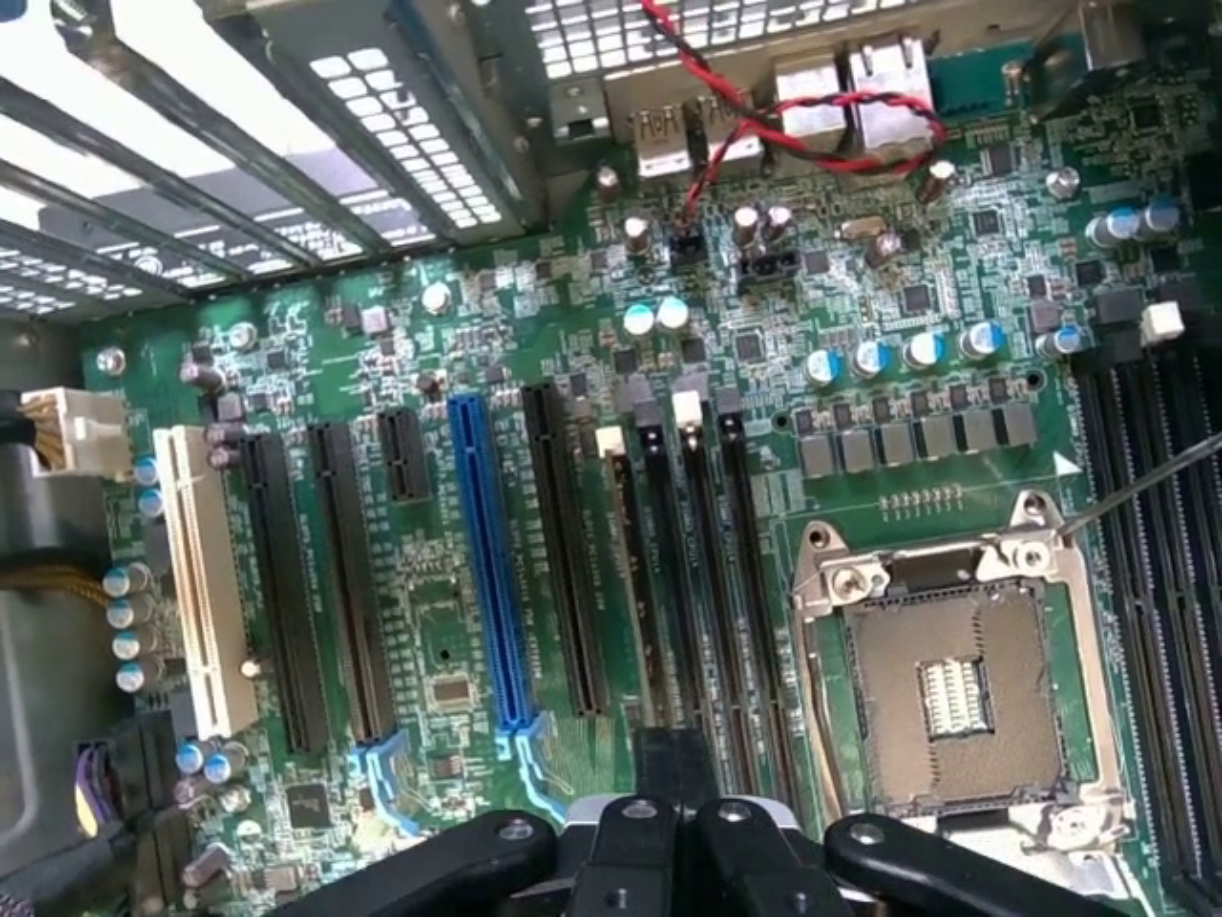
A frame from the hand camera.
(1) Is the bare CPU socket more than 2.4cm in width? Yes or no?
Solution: yes
